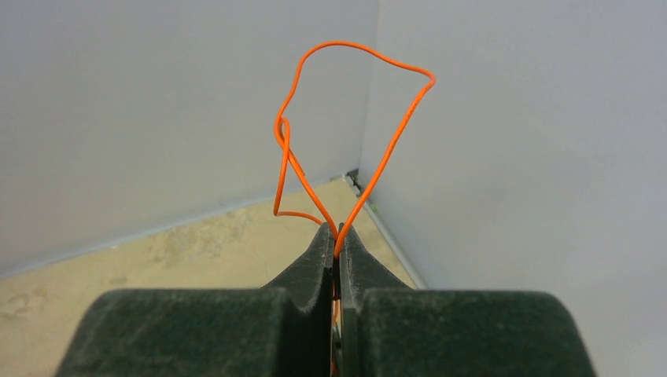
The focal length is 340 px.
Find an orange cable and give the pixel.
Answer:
(354,118)

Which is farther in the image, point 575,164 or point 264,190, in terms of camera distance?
point 264,190

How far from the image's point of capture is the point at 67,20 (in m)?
0.338

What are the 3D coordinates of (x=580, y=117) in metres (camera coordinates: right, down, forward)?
(0.189, -0.060, 0.265)

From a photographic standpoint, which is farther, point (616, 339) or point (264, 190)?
point (264, 190)

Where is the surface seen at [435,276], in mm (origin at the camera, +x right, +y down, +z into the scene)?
(145, 125, 517)

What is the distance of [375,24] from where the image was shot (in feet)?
1.603

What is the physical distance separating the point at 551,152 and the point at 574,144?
22 millimetres

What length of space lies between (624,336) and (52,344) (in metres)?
0.630

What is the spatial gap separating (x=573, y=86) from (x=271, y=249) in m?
0.445

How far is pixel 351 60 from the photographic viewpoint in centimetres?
51.3

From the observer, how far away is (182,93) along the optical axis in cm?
43.7

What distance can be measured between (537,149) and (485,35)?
0.394 feet

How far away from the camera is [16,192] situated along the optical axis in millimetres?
429

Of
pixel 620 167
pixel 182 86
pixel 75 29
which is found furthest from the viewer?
pixel 182 86

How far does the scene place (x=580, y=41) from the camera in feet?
0.819

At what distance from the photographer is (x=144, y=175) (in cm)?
49.1

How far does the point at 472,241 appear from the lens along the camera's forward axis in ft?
1.401
